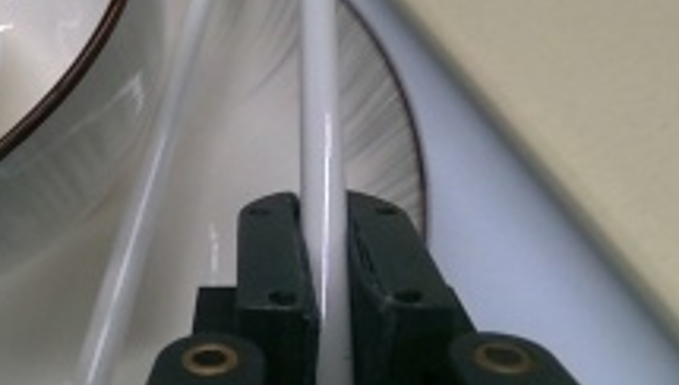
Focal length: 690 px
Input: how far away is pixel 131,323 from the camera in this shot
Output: About 0.148 m.
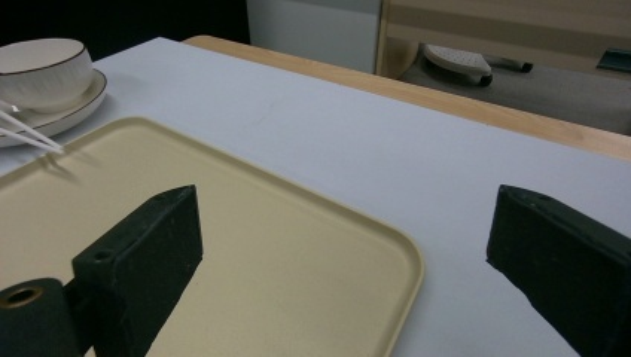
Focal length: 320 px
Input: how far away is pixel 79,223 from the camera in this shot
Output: About 0.269 m.
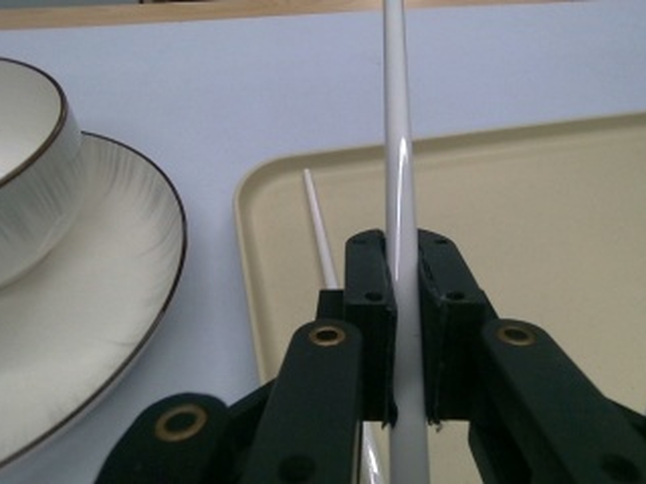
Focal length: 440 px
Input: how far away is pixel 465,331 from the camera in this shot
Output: About 0.069 m.
